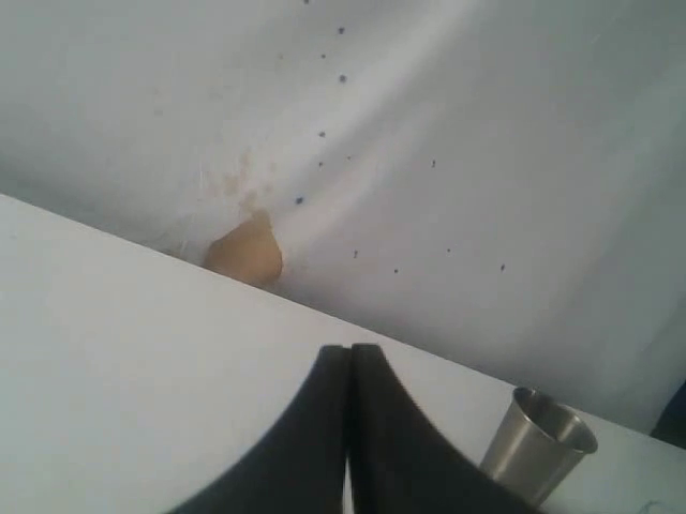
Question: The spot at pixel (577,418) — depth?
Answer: 54.1 centimeters.

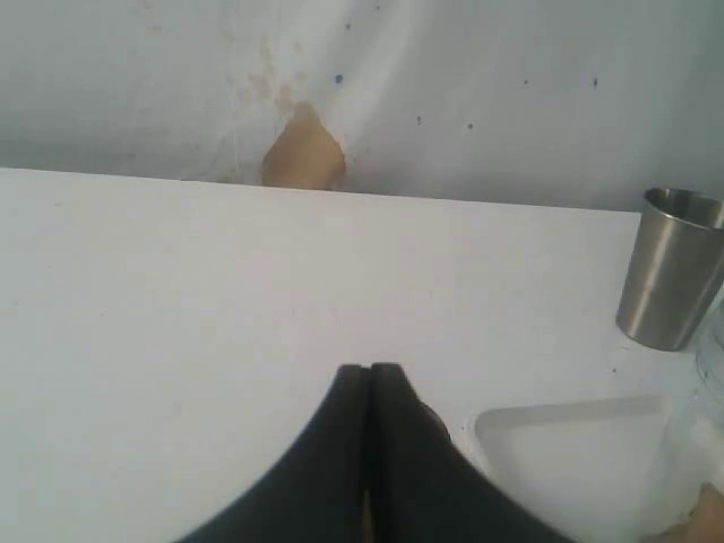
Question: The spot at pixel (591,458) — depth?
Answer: 36.5 centimeters.

